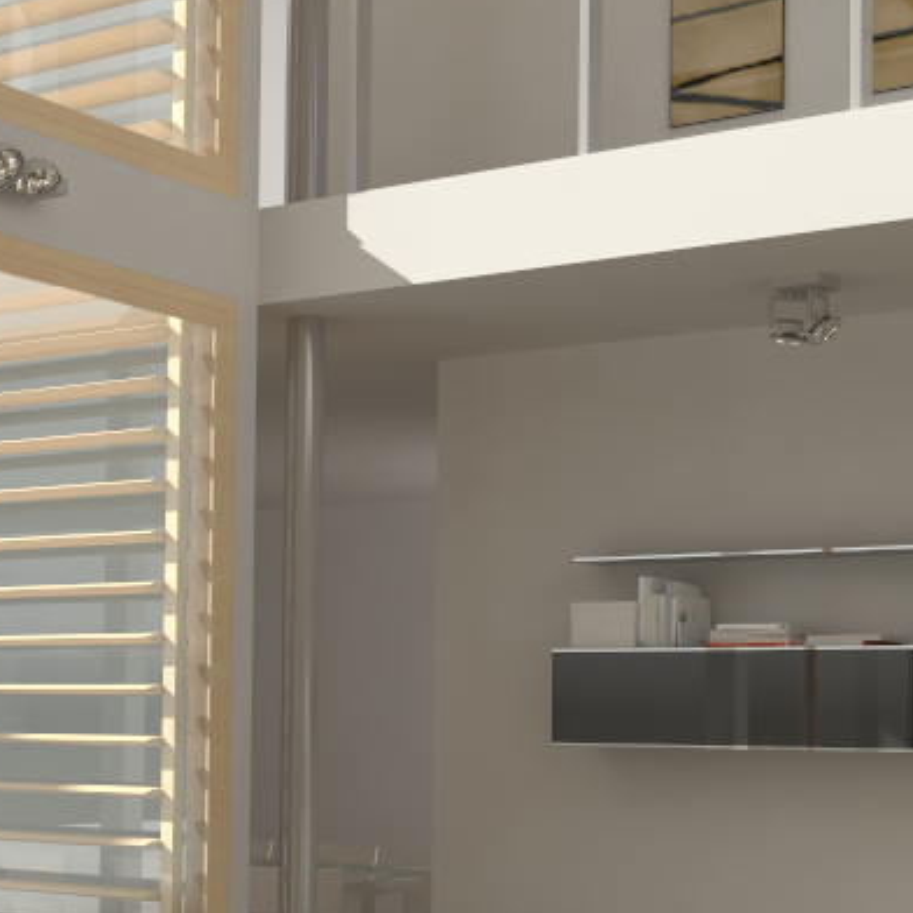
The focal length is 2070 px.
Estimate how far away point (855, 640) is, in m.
6.22
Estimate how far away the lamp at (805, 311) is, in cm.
590.4
